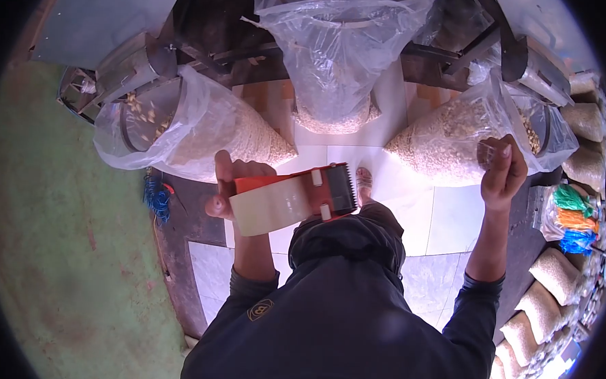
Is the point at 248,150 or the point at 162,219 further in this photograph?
the point at 162,219

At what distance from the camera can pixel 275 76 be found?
149.3 cm

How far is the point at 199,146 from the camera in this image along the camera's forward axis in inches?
29.81

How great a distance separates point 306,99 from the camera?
3.210 ft

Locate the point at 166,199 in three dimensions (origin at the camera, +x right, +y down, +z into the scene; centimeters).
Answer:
(-137.6, 9.7, 179.1)

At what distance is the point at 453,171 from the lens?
2.281 feet

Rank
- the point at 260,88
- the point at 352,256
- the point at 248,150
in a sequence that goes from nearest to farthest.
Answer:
the point at 352,256 < the point at 248,150 < the point at 260,88

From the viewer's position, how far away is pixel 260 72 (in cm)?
150.8

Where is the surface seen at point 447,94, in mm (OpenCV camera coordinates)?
(1278, -841, 1391)

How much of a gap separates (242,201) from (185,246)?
2039 millimetres

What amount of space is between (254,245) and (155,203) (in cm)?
203.5

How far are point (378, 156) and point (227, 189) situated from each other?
4.350ft

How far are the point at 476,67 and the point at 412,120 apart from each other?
0.77 meters

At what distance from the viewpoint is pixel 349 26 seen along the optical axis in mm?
396

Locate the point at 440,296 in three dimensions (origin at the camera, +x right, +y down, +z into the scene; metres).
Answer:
(1.337, 1.042, 1.525)

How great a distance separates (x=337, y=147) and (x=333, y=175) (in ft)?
4.13

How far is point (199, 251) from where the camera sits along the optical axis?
5.950 ft

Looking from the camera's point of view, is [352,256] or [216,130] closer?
[352,256]

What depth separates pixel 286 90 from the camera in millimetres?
1410

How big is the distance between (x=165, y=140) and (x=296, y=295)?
459 mm

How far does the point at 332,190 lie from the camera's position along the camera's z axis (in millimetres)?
238

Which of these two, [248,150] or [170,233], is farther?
[170,233]

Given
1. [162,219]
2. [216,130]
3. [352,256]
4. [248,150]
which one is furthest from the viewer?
[162,219]
